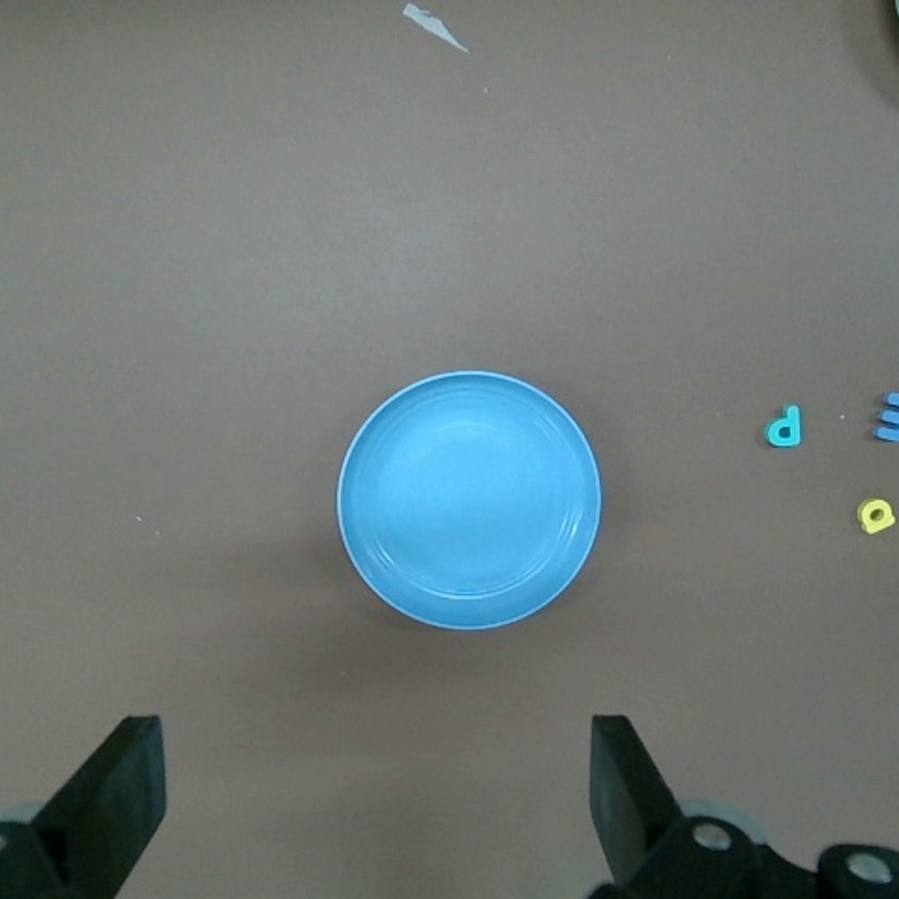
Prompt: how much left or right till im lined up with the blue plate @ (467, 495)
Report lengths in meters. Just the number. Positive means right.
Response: +0.042

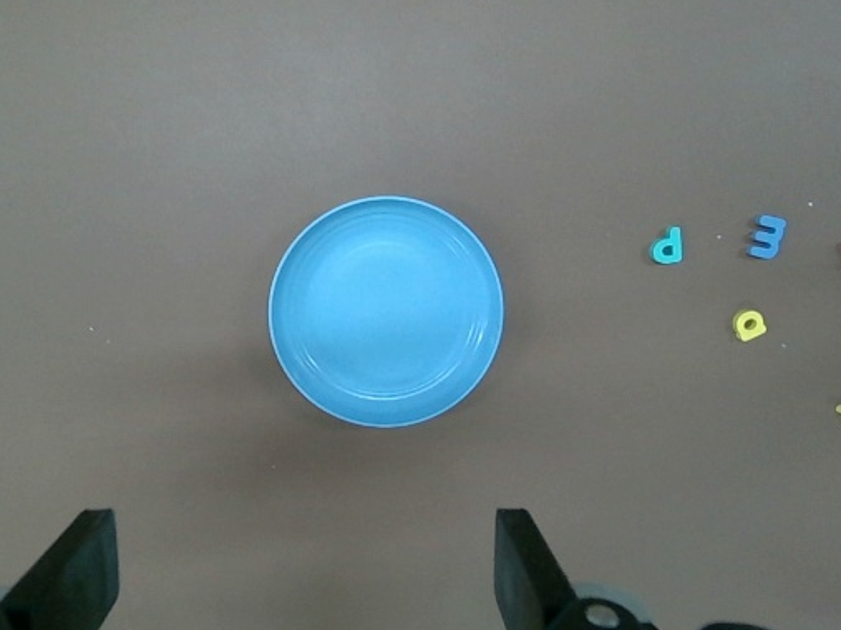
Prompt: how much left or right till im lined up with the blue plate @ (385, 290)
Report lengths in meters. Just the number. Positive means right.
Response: +0.042

